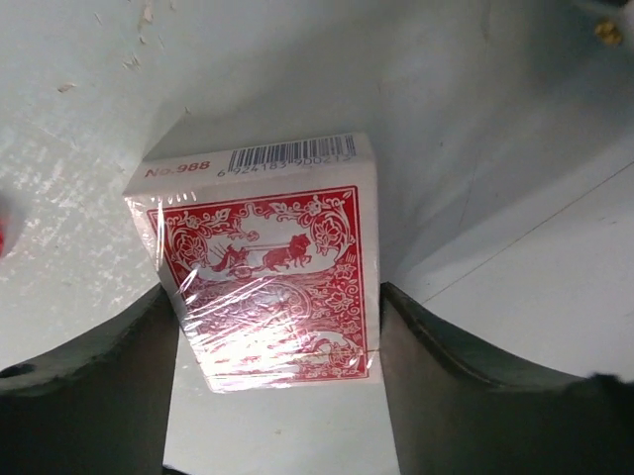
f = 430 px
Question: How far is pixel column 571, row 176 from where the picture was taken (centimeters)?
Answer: I'd estimate 13.6 cm.

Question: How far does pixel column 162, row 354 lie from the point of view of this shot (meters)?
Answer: The camera is 0.112 m from pixel column 162, row 354.

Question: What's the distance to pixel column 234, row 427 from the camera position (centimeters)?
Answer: Depth: 21.3 cm.

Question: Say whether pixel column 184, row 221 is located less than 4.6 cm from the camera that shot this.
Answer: No

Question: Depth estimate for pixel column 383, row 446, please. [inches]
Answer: Estimated at 9.1 in.

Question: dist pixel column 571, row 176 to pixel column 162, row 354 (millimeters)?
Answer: That's roughly 131 mm.

